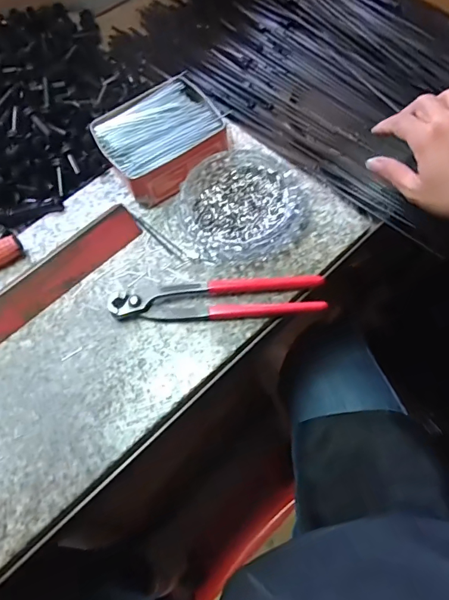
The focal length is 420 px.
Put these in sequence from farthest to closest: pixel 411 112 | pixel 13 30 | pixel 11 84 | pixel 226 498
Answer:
pixel 226 498, pixel 13 30, pixel 11 84, pixel 411 112

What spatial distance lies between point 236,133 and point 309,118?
9.5cm

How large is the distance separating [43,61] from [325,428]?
0.60 metres

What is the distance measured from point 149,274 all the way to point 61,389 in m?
0.14

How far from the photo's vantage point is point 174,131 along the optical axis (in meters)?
0.43

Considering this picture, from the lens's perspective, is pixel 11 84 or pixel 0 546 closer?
pixel 0 546

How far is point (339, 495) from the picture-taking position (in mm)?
449

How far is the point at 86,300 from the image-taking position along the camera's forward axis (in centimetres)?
41.4

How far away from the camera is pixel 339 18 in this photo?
55.6 cm

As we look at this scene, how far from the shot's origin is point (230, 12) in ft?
1.98

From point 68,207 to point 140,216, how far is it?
0.09 m

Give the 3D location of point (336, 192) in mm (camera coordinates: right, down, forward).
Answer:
(122, -117, 453)

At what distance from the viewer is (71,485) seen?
34.4 centimetres

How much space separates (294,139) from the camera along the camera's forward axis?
0.49 meters

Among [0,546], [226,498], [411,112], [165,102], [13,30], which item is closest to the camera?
[0,546]

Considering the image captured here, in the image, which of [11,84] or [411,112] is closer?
[411,112]

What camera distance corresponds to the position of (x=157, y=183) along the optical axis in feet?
1.41

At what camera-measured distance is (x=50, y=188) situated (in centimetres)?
47.2

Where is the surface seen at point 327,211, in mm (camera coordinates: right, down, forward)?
(107, -92, 431)

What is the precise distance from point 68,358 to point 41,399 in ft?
0.14

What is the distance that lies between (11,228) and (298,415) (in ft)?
1.33

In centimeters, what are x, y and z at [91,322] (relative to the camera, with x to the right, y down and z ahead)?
(-12.9, 2.2, 40.4)
